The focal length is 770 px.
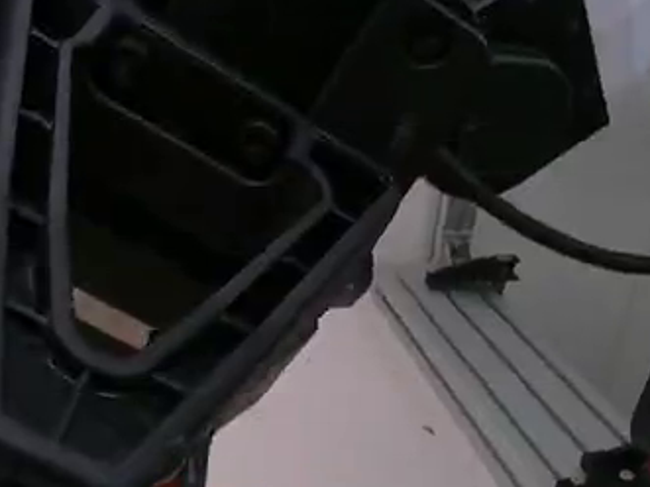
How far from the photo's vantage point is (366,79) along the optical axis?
124 mm

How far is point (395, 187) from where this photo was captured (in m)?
0.121

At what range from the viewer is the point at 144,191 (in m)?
0.112

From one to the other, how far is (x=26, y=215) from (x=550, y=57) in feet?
0.624

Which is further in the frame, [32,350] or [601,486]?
[601,486]

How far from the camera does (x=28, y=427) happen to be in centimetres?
5.8

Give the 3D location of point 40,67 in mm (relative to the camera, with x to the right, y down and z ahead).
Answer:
(-35, -21, 95)

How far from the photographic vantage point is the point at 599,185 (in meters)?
1.021

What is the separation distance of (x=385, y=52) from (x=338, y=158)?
0.061ft

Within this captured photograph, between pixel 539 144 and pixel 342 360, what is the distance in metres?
0.560

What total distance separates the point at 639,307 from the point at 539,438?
0.621m

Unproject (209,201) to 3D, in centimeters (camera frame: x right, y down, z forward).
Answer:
(-1.7, -0.6, 11.2)

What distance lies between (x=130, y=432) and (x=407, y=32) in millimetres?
81

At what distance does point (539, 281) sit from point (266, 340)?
106.8 centimetres

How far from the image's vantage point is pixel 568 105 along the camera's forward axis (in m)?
0.227

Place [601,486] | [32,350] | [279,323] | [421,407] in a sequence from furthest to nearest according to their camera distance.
1. [421,407]
2. [601,486]
3. [279,323]
4. [32,350]

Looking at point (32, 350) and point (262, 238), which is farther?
point (262, 238)

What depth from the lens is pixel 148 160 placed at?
11.0cm

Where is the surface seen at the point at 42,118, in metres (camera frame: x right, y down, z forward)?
(-0.032, -0.014, 0.088)

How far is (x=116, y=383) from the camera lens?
0.066 metres

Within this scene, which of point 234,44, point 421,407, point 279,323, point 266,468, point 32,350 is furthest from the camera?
point 421,407

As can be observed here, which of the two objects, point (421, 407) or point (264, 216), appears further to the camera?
point (421, 407)

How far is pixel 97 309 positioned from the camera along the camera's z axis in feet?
0.400
